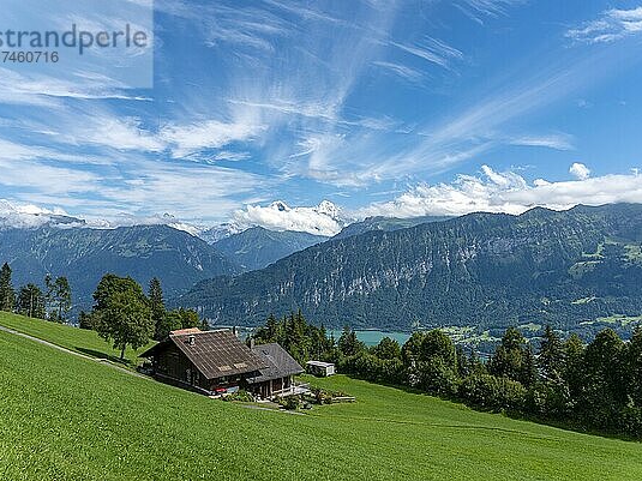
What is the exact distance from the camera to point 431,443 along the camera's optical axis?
1350 inches

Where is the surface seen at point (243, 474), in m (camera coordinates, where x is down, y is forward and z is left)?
(9.06, 18.48, 3.01)

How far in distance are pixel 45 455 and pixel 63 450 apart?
0.93 meters

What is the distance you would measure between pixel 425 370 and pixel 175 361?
42.1 meters

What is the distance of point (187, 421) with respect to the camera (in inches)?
957

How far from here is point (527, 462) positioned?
32.2 m

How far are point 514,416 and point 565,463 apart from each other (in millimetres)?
30326

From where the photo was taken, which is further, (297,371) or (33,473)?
(297,371)

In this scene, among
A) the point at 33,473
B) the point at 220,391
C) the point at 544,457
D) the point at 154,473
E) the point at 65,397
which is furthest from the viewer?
the point at 220,391

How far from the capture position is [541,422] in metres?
58.4

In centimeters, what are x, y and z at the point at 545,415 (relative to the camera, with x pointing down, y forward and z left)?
(2272, 6092, -2909)

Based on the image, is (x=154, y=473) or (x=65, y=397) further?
(x=65, y=397)

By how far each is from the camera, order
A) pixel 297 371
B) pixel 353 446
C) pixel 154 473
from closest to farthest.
pixel 154 473
pixel 353 446
pixel 297 371

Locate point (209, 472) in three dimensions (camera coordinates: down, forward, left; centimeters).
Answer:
(865, 1785, 415)

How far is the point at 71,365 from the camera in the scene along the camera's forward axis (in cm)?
3419

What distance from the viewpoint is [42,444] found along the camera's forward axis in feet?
52.2

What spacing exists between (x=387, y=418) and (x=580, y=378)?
97.5 feet

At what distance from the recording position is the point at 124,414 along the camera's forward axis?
2213cm

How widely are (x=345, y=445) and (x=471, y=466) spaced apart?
7793 mm

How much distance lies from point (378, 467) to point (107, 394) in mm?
14695

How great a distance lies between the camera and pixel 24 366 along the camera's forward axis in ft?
84.1

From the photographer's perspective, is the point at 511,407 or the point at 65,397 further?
the point at 511,407

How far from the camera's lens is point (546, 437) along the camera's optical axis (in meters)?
44.2
